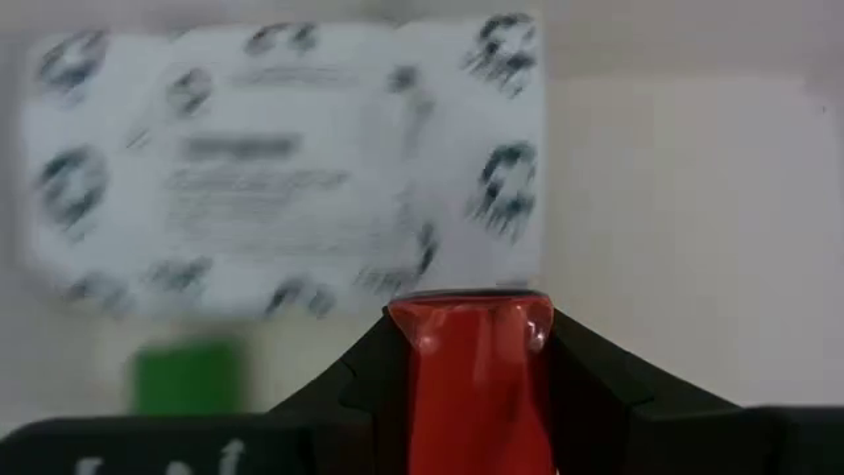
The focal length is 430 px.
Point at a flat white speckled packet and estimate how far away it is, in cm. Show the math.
Position in the image: (278, 158)
Edges: (22, 186), (545, 163)
Size in the image = √((545 − 22)² + (186 − 163)²) = 524 px
Actual size ≈ 18.8 cm
Distance from the camera = focal length × actual size / size in the image = 430 × 18.8 / 524 = 15.4 cm
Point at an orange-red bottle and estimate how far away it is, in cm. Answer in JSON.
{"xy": [475, 376], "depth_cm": 7.9}
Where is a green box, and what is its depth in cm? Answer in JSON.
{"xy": [185, 376], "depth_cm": 16.3}
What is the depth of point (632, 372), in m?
0.07
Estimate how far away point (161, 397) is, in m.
0.16
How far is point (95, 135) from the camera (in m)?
0.15
